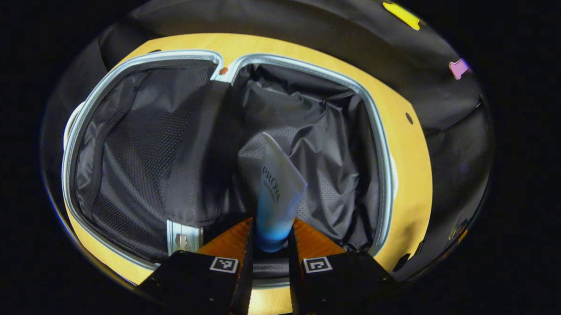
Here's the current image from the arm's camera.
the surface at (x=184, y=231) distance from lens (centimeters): 8.1
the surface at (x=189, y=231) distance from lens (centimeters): 8.3
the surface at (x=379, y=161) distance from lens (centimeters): 17.2
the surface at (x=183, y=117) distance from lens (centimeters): 13.0
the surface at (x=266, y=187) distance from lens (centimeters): 10.0
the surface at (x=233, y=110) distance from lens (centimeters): 14.6
